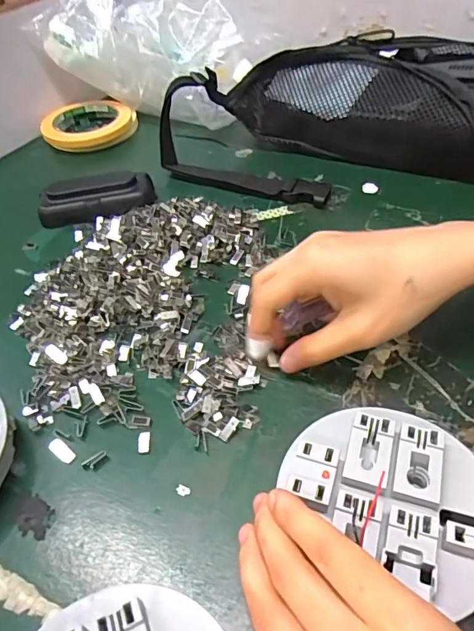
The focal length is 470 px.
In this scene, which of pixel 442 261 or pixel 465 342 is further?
pixel 465 342

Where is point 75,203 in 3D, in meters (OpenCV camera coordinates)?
(-0.150, -0.103, 0.437)

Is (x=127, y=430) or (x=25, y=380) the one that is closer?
(x=127, y=430)

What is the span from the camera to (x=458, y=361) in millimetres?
295

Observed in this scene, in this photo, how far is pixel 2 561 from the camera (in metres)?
0.234

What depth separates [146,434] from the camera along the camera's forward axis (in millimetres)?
275

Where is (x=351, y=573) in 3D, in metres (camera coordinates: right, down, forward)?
(0.043, 0.097, 0.177)

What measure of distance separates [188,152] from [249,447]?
37.9 cm

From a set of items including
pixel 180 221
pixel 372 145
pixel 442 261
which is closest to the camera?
pixel 442 261

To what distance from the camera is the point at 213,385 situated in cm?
29.4

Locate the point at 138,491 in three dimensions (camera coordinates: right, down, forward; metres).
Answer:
(-0.053, 0.095, 0.254)

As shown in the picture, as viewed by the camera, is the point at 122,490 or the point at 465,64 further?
the point at 465,64

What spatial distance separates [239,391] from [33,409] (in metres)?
0.129

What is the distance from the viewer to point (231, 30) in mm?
471

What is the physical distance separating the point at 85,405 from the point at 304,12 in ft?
1.605

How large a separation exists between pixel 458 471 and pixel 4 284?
359 millimetres

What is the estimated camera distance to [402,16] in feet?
1.596

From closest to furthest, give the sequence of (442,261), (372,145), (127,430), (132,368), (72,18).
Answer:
1. (442,261)
2. (127,430)
3. (132,368)
4. (372,145)
5. (72,18)

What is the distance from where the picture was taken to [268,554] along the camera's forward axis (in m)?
0.204

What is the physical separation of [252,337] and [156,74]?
39.8 centimetres

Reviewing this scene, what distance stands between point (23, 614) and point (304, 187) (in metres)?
0.367

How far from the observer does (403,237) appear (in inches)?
10.30

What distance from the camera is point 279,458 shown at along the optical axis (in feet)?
0.862
